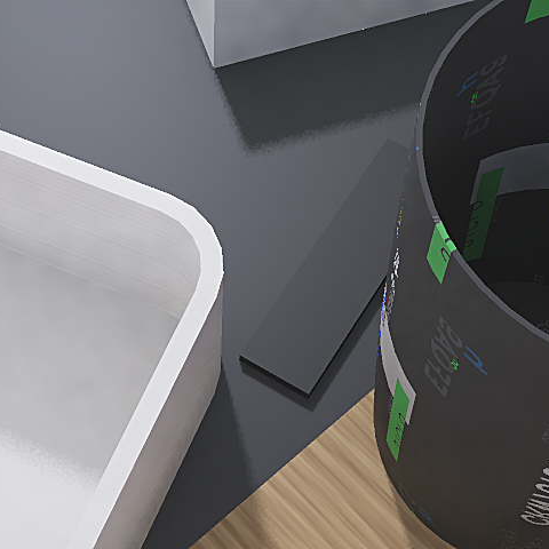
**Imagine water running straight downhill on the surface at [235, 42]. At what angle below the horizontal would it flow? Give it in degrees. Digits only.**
90

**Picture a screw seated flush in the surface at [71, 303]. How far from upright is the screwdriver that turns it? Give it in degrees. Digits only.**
0

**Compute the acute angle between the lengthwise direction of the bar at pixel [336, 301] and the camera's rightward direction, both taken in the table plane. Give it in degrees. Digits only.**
59

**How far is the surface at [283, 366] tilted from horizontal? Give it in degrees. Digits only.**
0

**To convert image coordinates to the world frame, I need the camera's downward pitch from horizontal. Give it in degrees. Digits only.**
62

